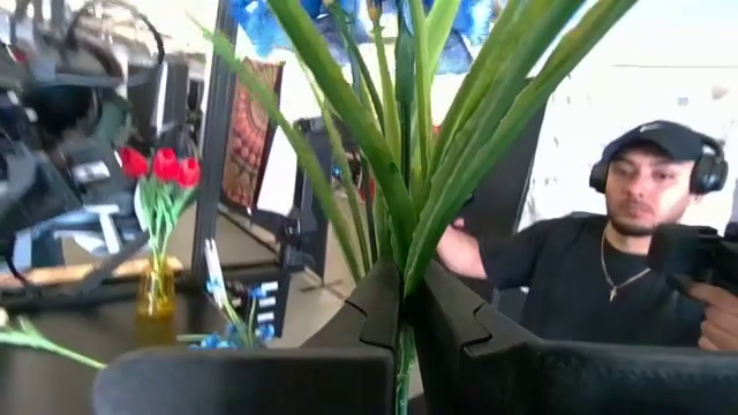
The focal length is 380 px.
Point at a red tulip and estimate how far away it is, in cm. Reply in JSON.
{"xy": [134, 163], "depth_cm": 56.8}
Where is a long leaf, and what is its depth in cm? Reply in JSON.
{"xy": [585, 39], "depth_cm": 7.6}
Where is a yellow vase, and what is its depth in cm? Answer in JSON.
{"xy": [157, 295], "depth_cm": 69.5}
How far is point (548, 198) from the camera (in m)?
2.037
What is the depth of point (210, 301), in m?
0.789
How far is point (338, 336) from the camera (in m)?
0.062
